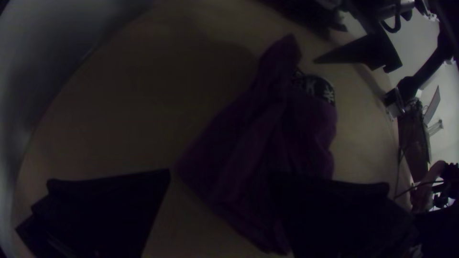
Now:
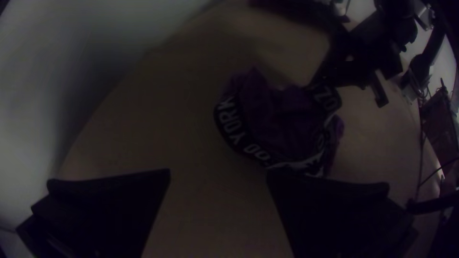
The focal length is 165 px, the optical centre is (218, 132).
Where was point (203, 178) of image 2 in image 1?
[195, 233]
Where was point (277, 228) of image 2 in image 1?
out of view
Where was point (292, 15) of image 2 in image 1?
[286, 11]
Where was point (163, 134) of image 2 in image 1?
[129, 173]
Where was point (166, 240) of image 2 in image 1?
out of view
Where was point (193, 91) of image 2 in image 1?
[168, 106]
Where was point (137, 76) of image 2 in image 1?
[87, 75]
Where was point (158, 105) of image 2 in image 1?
[116, 125]
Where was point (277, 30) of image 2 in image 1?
[271, 26]
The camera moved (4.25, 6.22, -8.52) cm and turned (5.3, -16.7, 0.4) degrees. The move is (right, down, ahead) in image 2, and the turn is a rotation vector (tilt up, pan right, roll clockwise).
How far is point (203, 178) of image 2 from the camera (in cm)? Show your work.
Match in image 1: (195, 233)
Lens distortion: too large to triangulate
Depth ≈ 23.7 cm
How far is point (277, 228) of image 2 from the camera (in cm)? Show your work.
Match in image 1: out of view, so can't triangulate
Depth ≈ 19.2 cm
